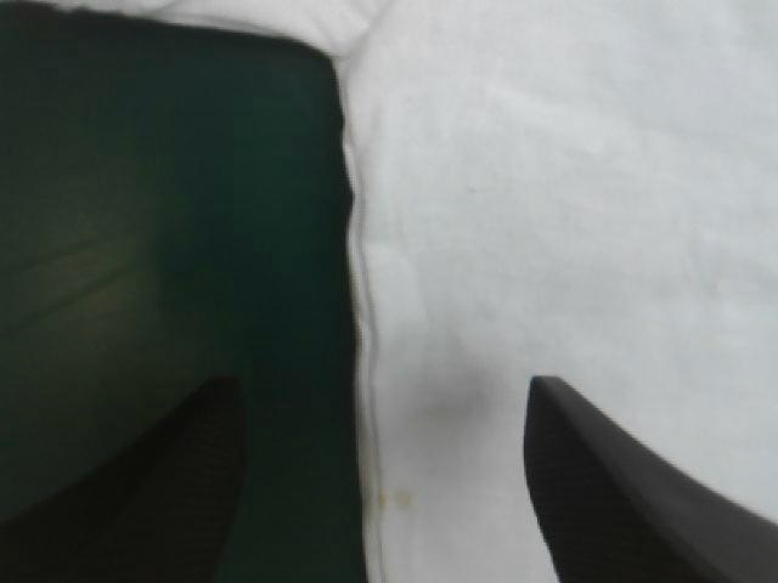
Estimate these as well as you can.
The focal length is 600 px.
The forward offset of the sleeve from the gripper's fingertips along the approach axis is 0.033 m.
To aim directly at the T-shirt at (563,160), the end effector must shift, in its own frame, up.
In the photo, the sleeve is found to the left of the gripper.
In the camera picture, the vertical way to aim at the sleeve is up.
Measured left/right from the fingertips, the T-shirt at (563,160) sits 0.039 m right.
